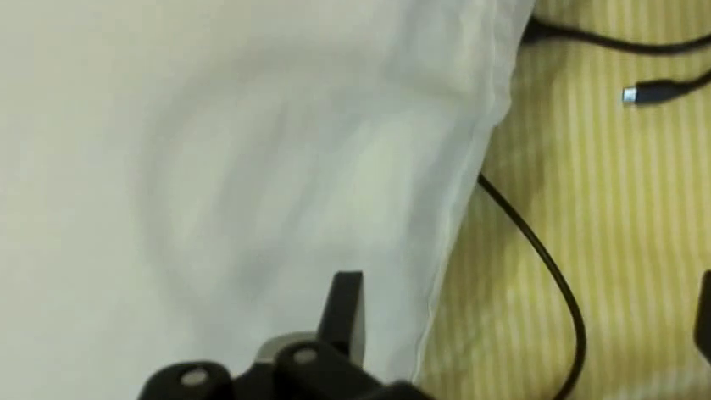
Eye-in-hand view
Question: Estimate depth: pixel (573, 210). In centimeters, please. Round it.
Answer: about 34cm

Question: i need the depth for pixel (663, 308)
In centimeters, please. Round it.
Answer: about 31cm

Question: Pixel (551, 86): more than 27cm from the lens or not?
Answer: yes

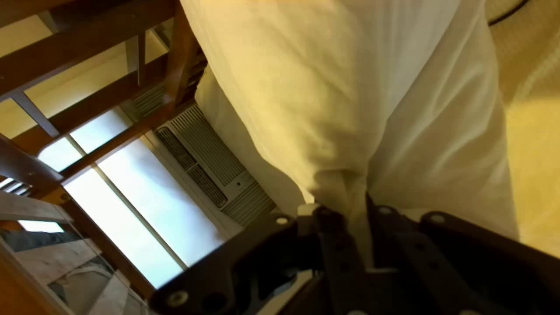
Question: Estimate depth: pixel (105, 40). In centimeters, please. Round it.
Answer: about 72cm

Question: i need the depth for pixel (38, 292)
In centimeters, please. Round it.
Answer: about 34cm

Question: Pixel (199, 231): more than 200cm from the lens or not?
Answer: no

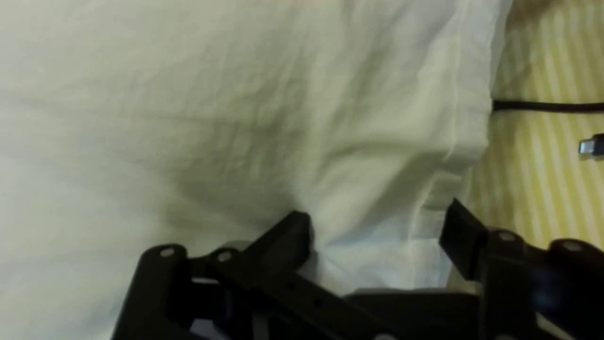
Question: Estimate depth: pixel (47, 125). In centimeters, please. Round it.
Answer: about 14cm

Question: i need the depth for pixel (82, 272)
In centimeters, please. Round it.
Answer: about 14cm

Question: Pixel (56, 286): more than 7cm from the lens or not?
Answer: yes

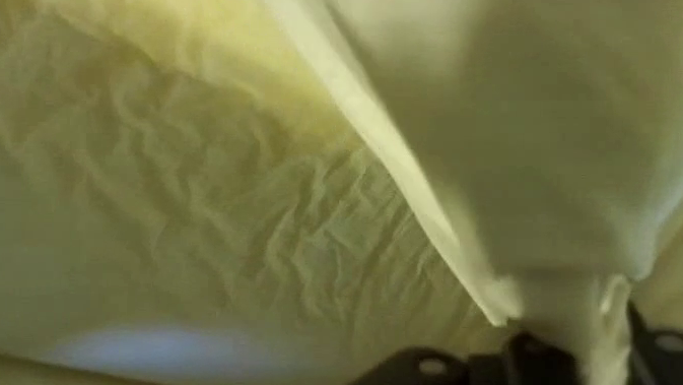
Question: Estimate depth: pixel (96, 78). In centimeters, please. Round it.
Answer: about 106cm

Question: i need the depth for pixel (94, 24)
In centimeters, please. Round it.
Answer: about 99cm

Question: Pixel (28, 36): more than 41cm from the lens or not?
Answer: yes

